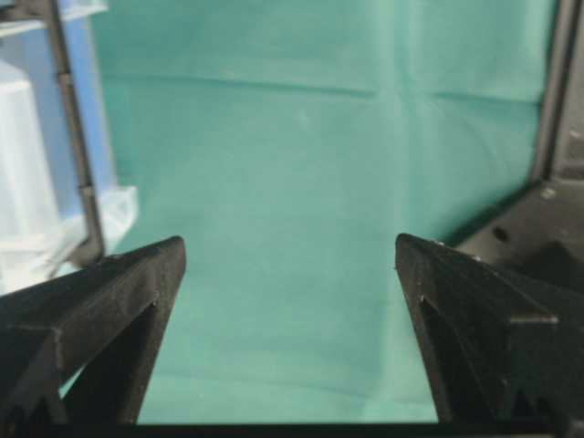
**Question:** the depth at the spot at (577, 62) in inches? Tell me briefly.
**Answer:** The camera is 14.0 inches from the spot at (577, 62).

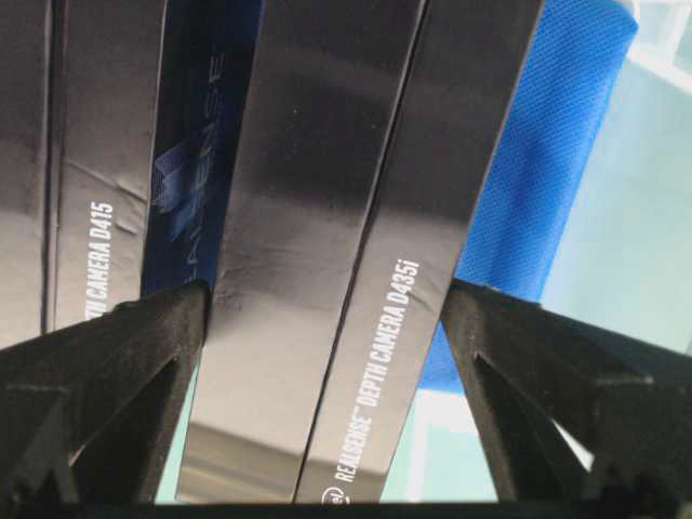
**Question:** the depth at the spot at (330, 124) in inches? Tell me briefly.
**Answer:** The camera is 5.2 inches from the spot at (330, 124).

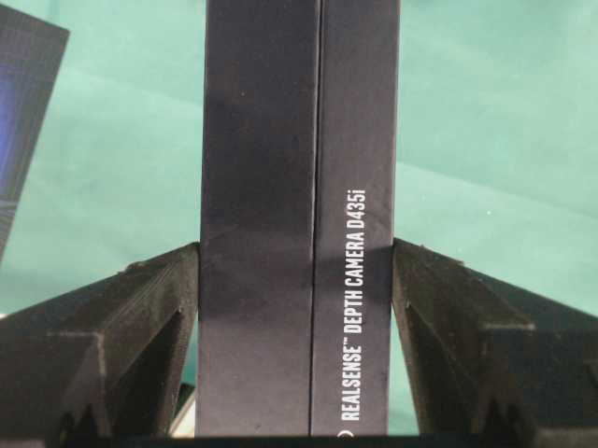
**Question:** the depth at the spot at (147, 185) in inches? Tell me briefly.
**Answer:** The camera is 19.5 inches from the spot at (147, 185).

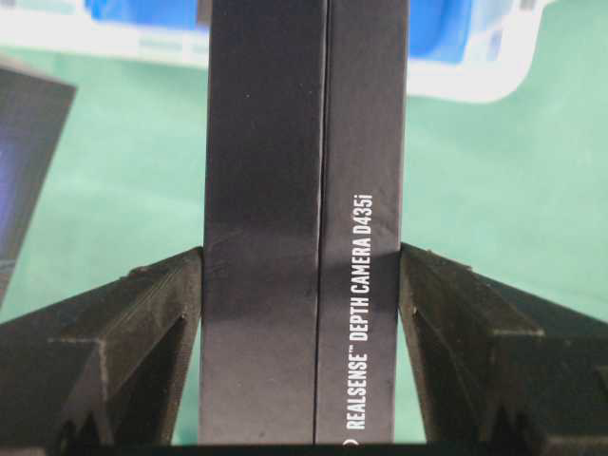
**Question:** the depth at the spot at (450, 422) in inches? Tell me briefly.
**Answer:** The camera is 4.6 inches from the spot at (450, 422).

